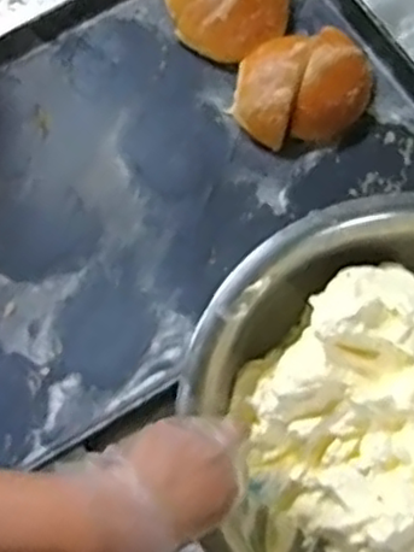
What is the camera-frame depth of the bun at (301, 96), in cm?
77.1
